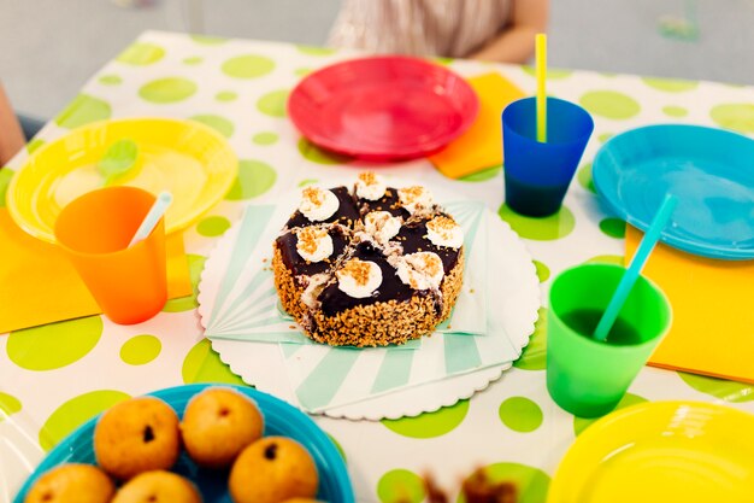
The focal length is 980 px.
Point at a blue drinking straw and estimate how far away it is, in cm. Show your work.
Location: (635, 267)
Edges: (596, 339), (673, 196)
Apparent span = sqrt((673 - 596)**2 + (339 - 196)**2) = 162 px
Physical span ~ 10.7 cm
Depth = focal length * physical span / apparent span = 980 * 10.7 / 162 = 64.7 cm
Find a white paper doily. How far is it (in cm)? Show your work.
Location: (406, 399)
Edges: (218, 351), (536, 317)
Apparent span = sqrt((536 - 218)**2 + (351 - 317)**2) = 320 px
Physical span ~ 23.9 cm
Depth = focal length * physical span / apparent span = 980 * 23.9 / 320 = 73.2 cm
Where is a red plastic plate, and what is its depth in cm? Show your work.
Location: (382, 107)
Edges: (288, 107), (478, 107)
Apparent span = 478 - 288 = 190 px
Physical span ~ 19.2 cm
Depth = focal length * physical span / apparent span = 980 * 19.2 / 190 = 99.0 cm
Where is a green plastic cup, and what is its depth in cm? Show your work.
Location: (589, 357)
Edges: (575, 414), (622, 267)
Apparent span = sqrt((622 - 575)**2 + (414 - 267)**2) = 154 px
Physical span ~ 10.6 cm
Depth = focal length * physical span / apparent span = 980 * 10.6 / 154 = 67.5 cm
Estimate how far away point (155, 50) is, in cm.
110.0
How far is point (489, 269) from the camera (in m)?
0.795
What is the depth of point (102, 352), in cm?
73.3
